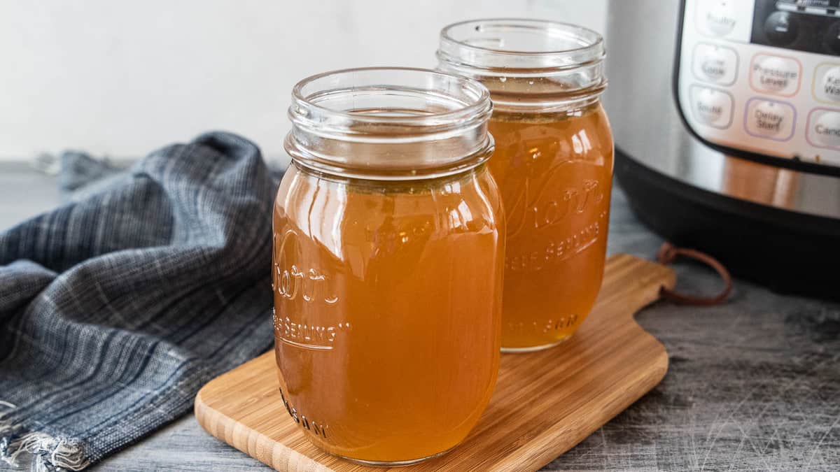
### Give an estimate of the overall length of the jar mouth opening at (390, 122). Measure in centimetres. Tell me briefly.
close to 6.5 cm

### Give an estimate of the overall length of the glass mason jar filled with broth at (386, 263). Measure in centimetres. Tell me briefly.
close to 13.5 cm

### How wide is the glass mason jar filled with broth at (386, 263) from the gripper's point of view? Measure in centimetres. Tell me briefly.
It's about 7.6 cm across.

### Can you tell how far the jar mouth opening at (390, 122) is from the camera? Measure in centimetres. Tell me briefly.
Around 45.3 cm.

